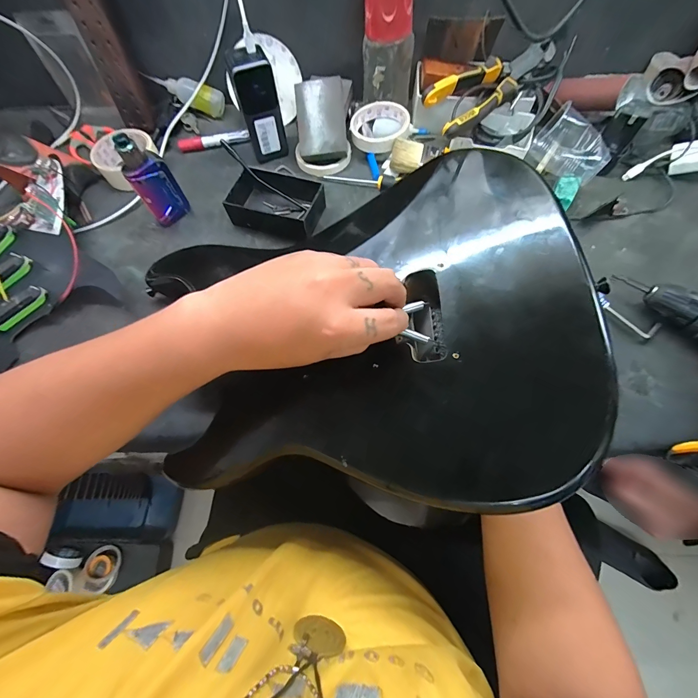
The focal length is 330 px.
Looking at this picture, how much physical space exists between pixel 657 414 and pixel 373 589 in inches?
14.06

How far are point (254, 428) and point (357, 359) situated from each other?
0.425ft

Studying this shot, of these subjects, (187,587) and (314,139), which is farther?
(314,139)

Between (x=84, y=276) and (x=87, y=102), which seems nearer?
(x=84, y=276)

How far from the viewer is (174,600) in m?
0.257

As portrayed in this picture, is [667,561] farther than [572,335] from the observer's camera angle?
Yes

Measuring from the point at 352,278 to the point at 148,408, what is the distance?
18.7cm

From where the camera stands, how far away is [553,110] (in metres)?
0.492

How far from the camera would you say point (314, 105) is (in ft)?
1.609

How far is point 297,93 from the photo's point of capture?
48.9cm

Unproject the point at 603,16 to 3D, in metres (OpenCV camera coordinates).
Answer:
(0.376, -0.491, 0.483)

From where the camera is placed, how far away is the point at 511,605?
0.990 feet

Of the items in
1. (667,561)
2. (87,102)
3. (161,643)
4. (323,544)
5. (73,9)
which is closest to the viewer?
(161,643)

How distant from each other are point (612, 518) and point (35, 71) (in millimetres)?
1766

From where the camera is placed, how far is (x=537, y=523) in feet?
0.984

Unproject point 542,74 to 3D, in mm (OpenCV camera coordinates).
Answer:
(284, -402, 480)

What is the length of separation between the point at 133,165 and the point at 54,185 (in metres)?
0.159

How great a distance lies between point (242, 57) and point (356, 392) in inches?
18.27

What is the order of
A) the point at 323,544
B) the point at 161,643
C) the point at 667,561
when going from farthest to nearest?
1. the point at 667,561
2. the point at 323,544
3. the point at 161,643

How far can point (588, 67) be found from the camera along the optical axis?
1.755ft

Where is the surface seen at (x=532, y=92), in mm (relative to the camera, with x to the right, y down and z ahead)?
(277, -389, 495)

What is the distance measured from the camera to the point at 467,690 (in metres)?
0.246

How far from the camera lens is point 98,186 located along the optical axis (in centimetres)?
52.3
